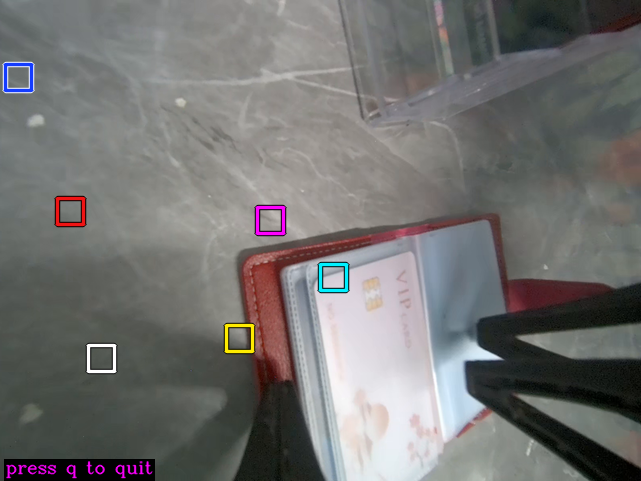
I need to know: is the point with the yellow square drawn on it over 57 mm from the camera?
yes
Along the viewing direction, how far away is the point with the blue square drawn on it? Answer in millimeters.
about 62 mm
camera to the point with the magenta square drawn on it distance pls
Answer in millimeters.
about 101 mm
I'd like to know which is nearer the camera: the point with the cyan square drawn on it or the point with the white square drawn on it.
the point with the white square drawn on it
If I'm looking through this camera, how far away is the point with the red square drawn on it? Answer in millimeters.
about 67 mm
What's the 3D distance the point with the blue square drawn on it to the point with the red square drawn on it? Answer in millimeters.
about 36 mm
